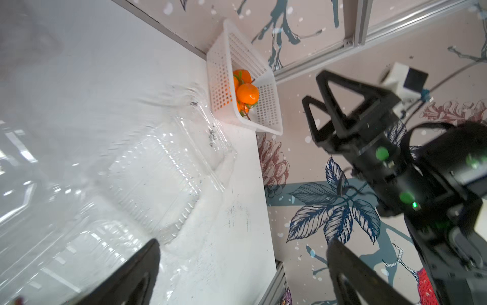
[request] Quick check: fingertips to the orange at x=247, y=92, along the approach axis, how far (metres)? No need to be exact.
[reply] 0.43
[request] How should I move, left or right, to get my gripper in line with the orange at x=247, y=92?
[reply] right
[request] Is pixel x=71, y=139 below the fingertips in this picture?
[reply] no
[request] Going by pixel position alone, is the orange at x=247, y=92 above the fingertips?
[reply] yes
